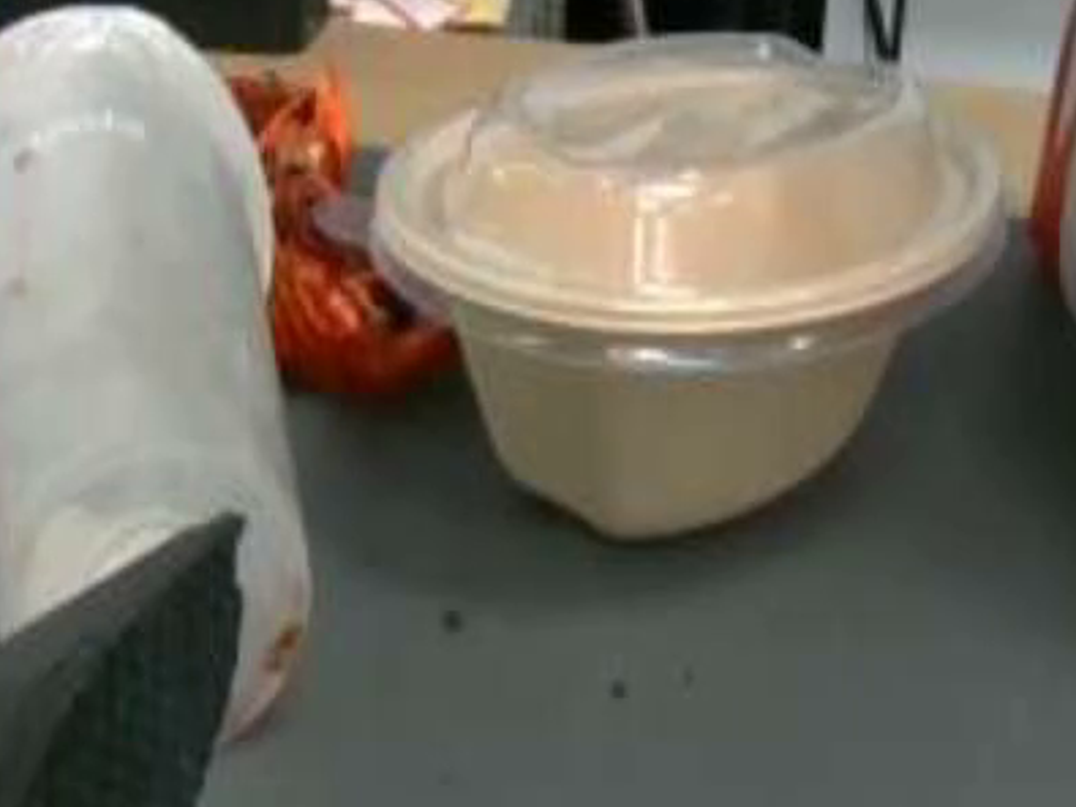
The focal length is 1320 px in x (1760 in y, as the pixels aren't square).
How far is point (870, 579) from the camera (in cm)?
34.7
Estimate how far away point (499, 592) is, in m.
0.33
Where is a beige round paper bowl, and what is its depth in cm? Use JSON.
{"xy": [682, 246], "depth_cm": 31.3}
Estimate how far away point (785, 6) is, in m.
2.28
